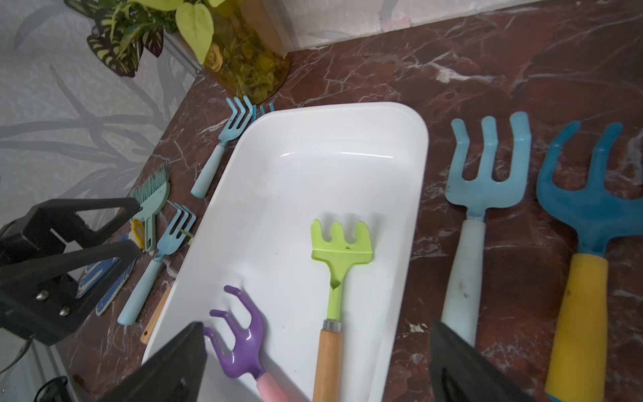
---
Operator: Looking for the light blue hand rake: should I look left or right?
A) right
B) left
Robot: A
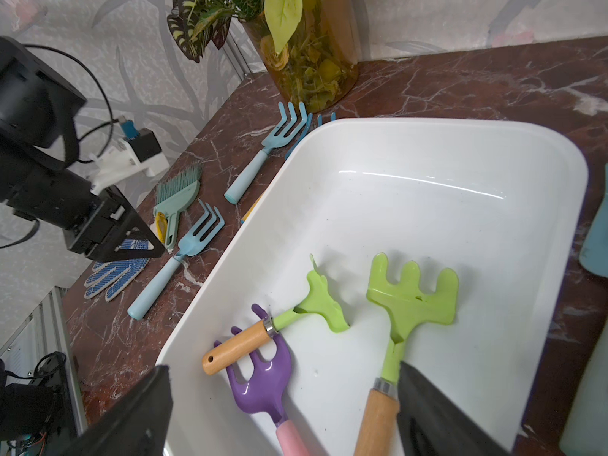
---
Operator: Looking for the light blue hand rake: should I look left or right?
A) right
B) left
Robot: B
